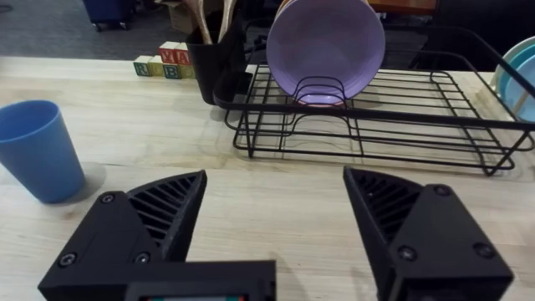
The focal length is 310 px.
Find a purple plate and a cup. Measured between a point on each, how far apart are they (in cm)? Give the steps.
Purple plate: at (325, 48), depth ≈ 47.9 cm
Cup: at (41, 150), depth ≈ 31.1 cm
Difference across the image ≈ 35.6 cm
Depth difference = 47.9 − 31.1 = 16.8 cm
Straight-line distance = √(difference across the image² + depth difference²) = √(35.6² + 16.8²) = 39.4 cm
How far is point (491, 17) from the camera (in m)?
1.197
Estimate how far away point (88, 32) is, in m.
3.347
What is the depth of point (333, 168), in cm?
40.8
